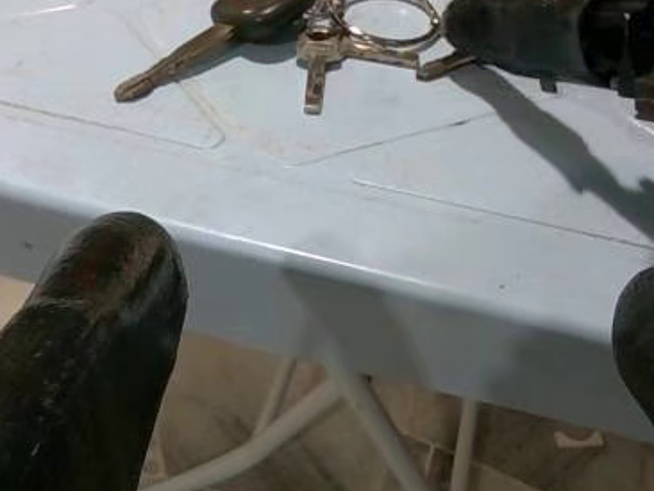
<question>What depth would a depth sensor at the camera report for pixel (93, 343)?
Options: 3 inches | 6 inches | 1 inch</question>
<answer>3 inches</answer>
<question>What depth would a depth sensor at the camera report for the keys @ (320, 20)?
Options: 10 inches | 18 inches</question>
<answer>10 inches</answer>
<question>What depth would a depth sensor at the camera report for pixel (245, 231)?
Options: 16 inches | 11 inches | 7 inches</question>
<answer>7 inches</answer>
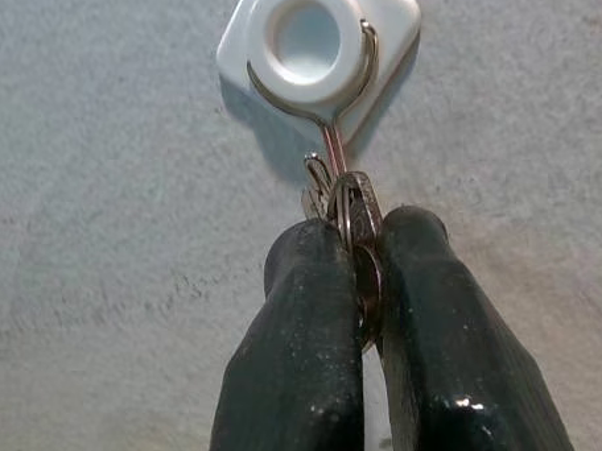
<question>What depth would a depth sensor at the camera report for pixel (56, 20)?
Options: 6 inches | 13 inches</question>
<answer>6 inches</answer>
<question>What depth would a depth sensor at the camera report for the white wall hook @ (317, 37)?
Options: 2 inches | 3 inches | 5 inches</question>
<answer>5 inches</answer>
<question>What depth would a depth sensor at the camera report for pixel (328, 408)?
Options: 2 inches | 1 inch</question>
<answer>2 inches</answer>
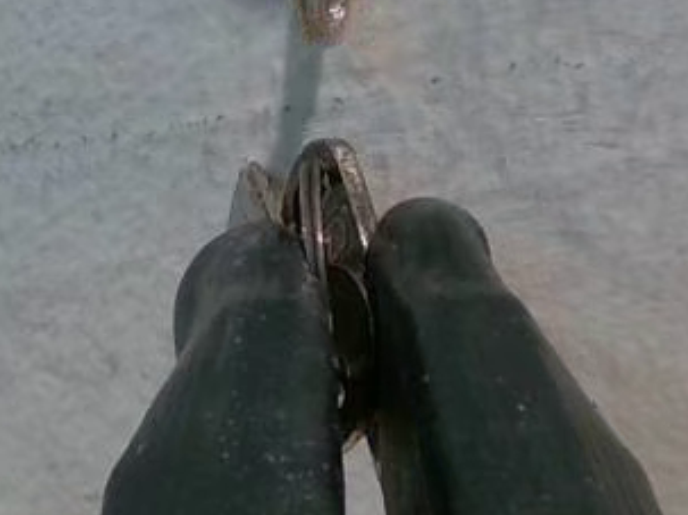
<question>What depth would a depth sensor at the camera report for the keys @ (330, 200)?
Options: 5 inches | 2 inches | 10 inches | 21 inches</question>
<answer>5 inches</answer>
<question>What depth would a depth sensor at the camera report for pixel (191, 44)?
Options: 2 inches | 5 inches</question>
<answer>5 inches</answer>
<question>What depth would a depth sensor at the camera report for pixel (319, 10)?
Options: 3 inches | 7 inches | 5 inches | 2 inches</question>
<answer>5 inches</answer>
